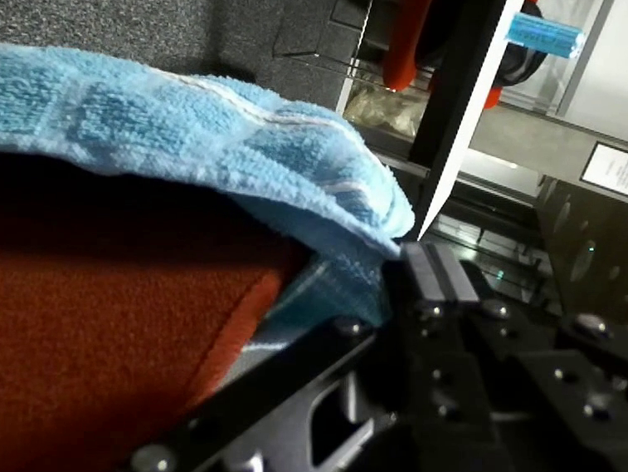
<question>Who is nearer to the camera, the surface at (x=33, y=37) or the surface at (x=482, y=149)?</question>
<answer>The surface at (x=33, y=37)</answer>
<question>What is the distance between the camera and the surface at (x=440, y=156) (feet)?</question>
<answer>3.6 ft</answer>
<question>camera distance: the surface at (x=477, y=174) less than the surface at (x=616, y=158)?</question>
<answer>No</answer>
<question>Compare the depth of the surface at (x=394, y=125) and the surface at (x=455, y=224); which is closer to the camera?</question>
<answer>The surface at (x=394, y=125)</answer>
